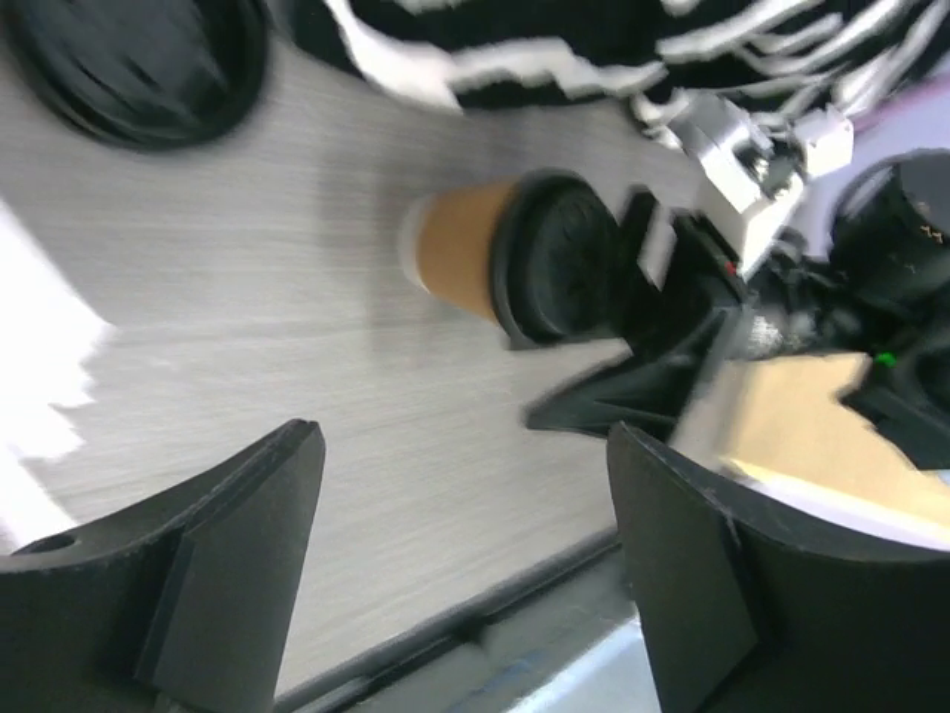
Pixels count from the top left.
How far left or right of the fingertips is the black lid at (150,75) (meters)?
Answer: I'd say 0.118 m to the left.
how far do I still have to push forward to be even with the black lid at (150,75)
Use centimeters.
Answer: Around 14.0 cm forward.
